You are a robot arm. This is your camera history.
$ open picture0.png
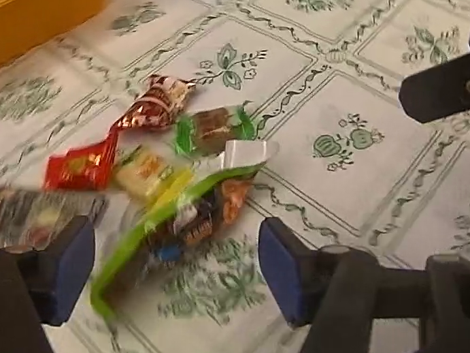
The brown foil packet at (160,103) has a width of 25 mm.
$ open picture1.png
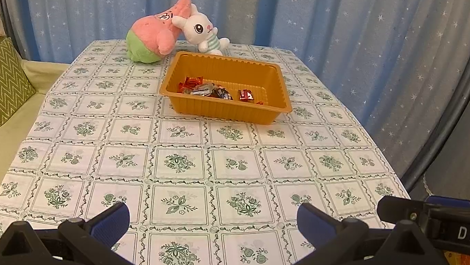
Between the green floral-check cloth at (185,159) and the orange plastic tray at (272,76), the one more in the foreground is the green floral-check cloth.
